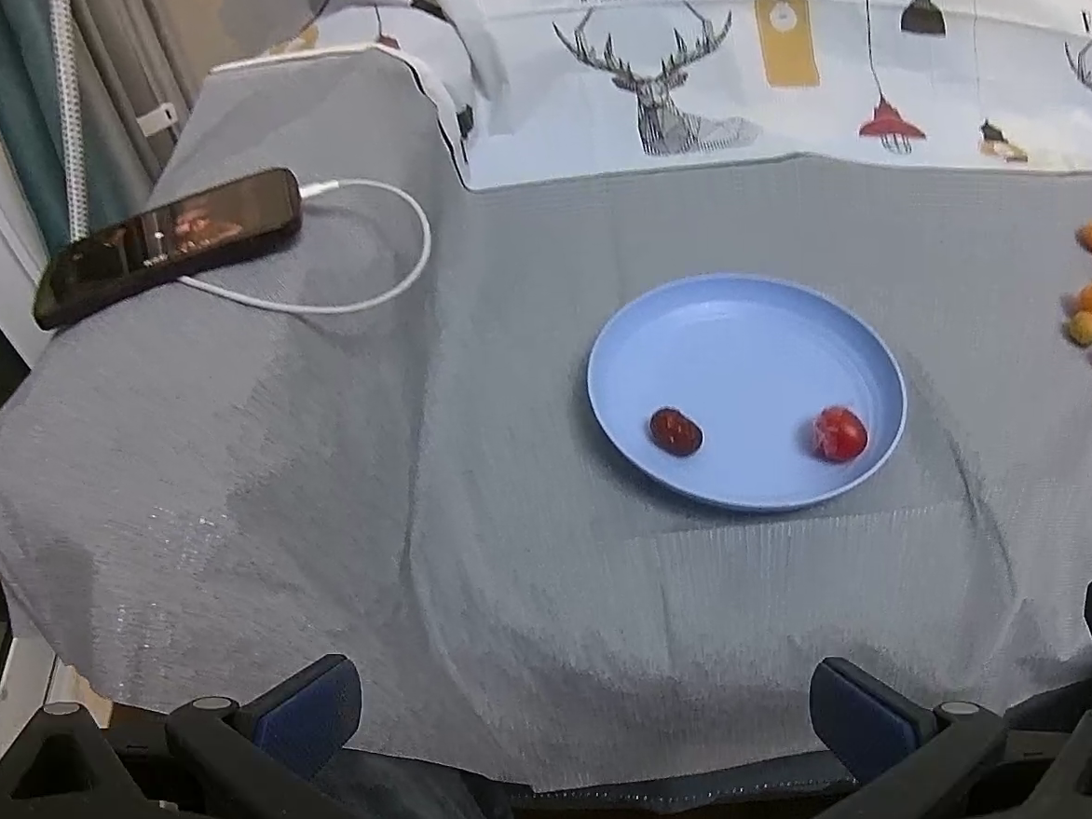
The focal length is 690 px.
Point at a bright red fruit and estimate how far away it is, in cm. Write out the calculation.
Pixel: (839, 434)
Opposite edges: (840, 406), (840, 463)
Span in the image = 463 − 406 = 57 px
True span ≈ 3.4 cm
Depth = focal length × true span / span in the image = 690 × 3.4 / 57 = 41.2 cm
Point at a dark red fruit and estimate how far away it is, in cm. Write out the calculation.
Pixel: (675, 430)
Opposite edges: (651, 415), (696, 450)
Span in the image = √((696 − 651)² + (450 − 415)²) = 57 px
True span ≈ 3.4 cm
Depth = focal length × true span / span in the image = 690 × 3.4 / 57 = 41.2 cm
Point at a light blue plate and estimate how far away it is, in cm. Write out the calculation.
Pixel: (749, 320)
Opposite edges: (589, 356), (903, 431)
Span in the image = √((903 − 589)² + (431 − 356)²) = 323 px
True span ≈ 20.1 cm
Depth = focal length × true span / span in the image = 690 × 20.1 / 323 = 42.9 cm
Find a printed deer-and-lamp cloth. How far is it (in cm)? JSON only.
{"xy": [797, 61], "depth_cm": 62.1}
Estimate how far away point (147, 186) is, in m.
0.737
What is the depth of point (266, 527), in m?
0.266
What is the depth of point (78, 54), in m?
0.549
